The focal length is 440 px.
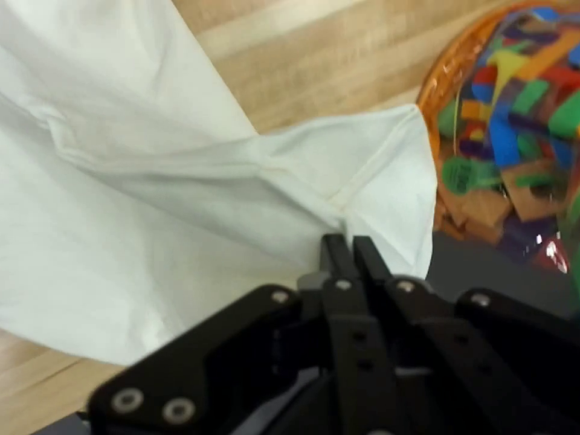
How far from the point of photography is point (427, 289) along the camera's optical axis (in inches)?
5.04

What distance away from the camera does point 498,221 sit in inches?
19.01

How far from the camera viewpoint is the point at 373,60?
46.1cm

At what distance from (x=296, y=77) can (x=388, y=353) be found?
381mm

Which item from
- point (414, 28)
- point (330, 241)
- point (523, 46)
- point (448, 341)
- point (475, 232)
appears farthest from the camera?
point (475, 232)

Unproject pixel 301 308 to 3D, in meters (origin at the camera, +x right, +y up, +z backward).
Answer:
(0.003, -0.025, -0.121)

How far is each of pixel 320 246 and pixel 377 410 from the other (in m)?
0.098

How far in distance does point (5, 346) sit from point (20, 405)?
8.3cm

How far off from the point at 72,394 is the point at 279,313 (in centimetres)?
48.1

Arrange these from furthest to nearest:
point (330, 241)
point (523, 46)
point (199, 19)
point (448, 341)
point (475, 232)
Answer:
point (475, 232) → point (523, 46) → point (199, 19) → point (330, 241) → point (448, 341)

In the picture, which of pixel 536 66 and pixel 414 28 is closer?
pixel 536 66

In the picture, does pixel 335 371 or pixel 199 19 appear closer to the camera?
pixel 335 371

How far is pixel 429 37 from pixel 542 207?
0.685 feet

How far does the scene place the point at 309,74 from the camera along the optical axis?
43.9cm

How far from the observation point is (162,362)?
9.2 cm

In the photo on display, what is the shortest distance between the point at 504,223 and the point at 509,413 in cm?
45.6

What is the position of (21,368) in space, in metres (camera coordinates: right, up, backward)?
(-0.280, -0.157, -0.450)

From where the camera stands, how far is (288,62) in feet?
1.395

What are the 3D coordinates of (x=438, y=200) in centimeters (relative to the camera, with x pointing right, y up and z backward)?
(17.5, 2.0, -53.1)

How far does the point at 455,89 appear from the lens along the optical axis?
1.564ft

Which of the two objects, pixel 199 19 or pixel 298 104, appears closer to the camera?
pixel 199 19

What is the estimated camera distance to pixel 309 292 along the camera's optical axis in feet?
0.428

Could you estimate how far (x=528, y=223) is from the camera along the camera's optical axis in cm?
47.4
